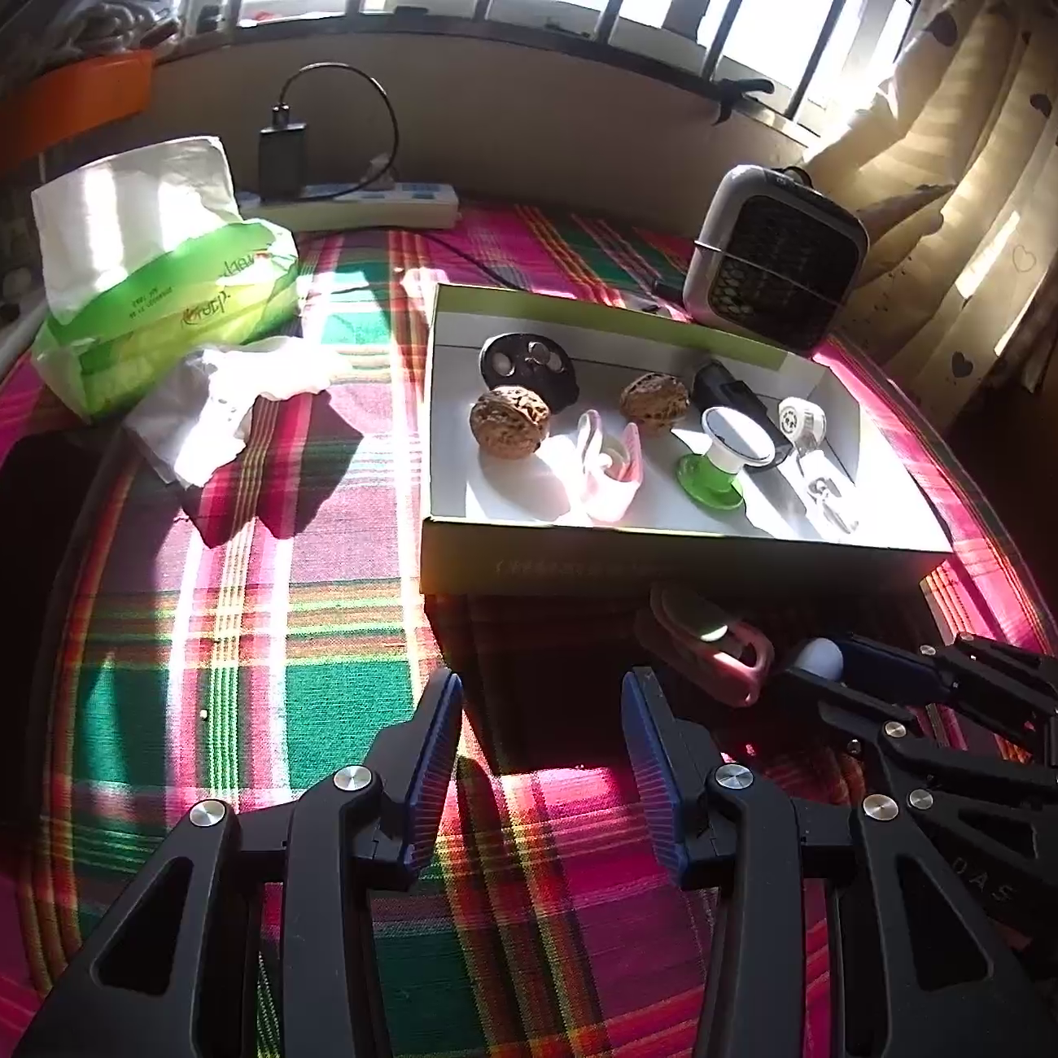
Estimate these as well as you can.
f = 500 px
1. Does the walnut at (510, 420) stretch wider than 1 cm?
yes
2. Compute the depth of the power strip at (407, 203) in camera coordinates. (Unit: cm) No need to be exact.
32
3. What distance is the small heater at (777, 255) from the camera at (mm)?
264
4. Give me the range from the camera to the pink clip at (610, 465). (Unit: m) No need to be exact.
0.18
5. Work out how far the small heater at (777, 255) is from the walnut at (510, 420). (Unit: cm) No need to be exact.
24
